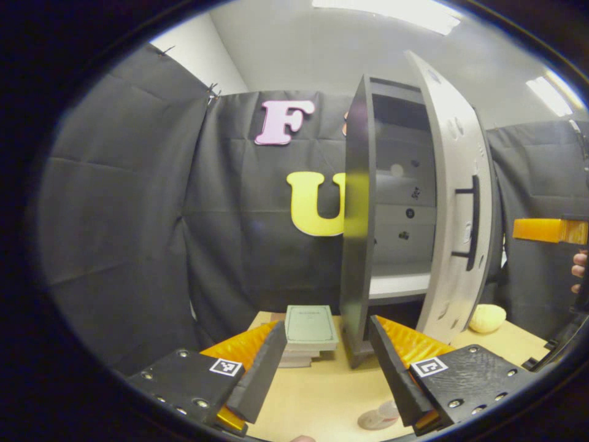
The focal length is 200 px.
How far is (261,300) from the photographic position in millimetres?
871

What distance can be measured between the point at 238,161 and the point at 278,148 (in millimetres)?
209

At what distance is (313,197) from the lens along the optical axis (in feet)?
2.826

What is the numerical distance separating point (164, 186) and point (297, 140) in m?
0.676

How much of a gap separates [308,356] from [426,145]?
1.033 metres

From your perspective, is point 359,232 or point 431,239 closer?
point 359,232

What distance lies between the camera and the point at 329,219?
2.777 ft

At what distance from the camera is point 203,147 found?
2.898ft

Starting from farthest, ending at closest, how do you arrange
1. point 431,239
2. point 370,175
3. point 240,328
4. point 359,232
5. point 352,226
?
point 240,328, point 431,239, point 352,226, point 359,232, point 370,175

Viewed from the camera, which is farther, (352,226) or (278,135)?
(278,135)

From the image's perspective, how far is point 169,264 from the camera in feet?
2.318

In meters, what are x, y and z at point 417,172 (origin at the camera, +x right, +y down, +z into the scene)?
(0.486, -0.230, 0.651)

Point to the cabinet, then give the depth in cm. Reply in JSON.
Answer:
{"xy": [359, 233], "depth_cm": 45.2}

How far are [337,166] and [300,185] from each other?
20.7cm

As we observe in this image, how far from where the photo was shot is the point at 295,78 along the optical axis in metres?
1.491

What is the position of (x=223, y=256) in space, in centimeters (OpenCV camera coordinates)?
(-33.8, 18.5, 86.0)

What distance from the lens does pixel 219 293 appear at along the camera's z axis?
0.850m

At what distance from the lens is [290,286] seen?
2.826 feet
